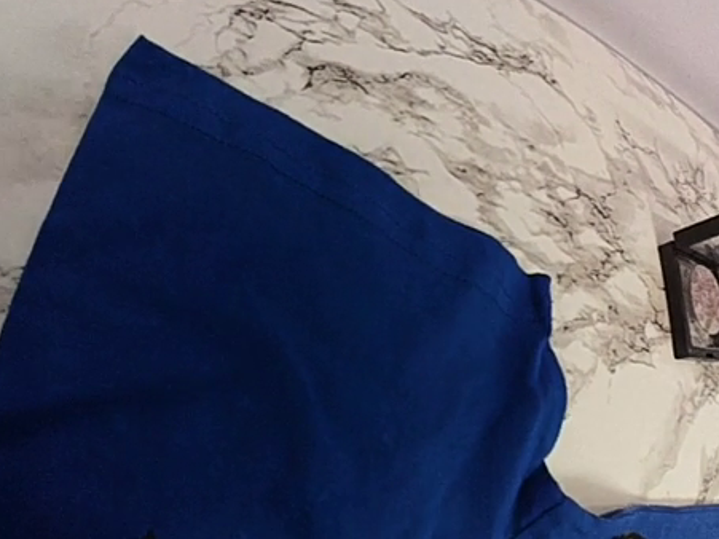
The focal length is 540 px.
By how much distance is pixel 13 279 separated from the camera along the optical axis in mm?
110

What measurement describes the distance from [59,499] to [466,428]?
11.8 cm

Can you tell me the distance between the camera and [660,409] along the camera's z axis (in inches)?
9.64

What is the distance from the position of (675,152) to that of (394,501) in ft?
1.134

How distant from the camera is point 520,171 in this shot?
0.740 ft

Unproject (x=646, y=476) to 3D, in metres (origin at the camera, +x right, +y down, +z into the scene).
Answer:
(0.140, 0.100, 0.224)

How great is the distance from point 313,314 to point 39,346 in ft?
0.238

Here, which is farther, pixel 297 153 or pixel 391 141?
pixel 391 141

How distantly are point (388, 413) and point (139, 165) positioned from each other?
97 millimetres

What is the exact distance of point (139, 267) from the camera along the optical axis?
0.124 m

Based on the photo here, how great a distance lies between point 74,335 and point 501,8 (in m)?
0.260

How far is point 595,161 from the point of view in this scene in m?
0.269

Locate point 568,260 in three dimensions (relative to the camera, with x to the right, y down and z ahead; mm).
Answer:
(93, -4, 228)

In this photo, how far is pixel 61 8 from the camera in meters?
0.133

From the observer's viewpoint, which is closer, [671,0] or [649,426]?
[649,426]

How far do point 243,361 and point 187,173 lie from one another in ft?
0.171

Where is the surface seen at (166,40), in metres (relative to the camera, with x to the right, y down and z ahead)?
(-0.060, -0.071, 0.149)

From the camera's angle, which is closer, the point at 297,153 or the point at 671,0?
the point at 297,153

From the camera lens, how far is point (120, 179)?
5.02 inches

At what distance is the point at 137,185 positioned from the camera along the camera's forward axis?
130 mm

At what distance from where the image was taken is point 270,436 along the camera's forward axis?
13.0 centimetres

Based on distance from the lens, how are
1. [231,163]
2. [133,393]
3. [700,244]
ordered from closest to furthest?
1. [133,393]
2. [231,163]
3. [700,244]

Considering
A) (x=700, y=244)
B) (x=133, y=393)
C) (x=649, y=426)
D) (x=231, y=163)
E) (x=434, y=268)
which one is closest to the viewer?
(x=133, y=393)
